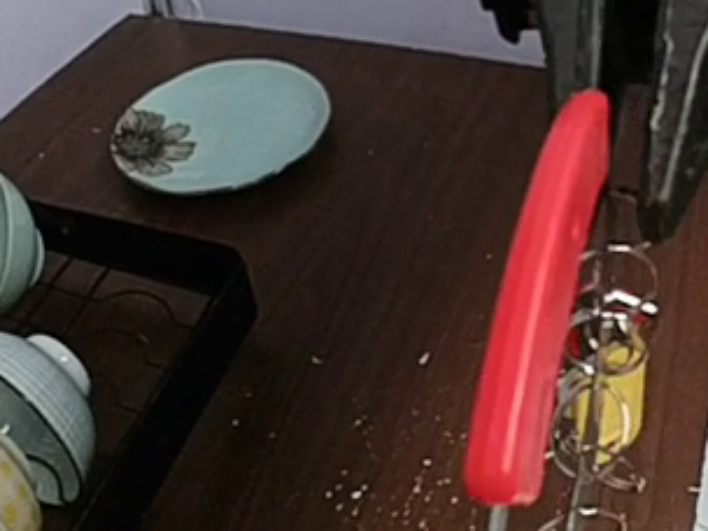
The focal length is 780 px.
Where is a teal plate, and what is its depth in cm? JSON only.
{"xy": [229, 124], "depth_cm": 67.5}
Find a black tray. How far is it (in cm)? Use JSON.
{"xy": [152, 306], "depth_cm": 49.3}
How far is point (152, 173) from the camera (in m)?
0.61
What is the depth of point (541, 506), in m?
0.40
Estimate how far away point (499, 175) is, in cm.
62.7
